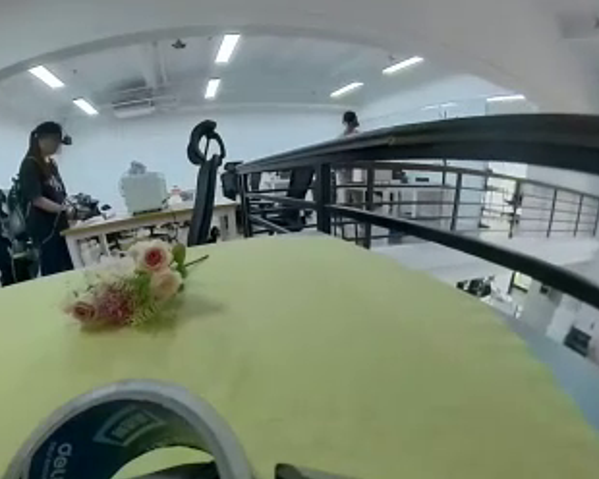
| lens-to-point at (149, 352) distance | 24.7 centimeters |
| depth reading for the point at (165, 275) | 31.6 centimeters |
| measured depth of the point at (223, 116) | 566.7 centimeters |
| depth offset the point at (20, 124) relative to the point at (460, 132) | 372.8 centimeters |
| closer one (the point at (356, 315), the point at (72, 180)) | the point at (356, 315) |
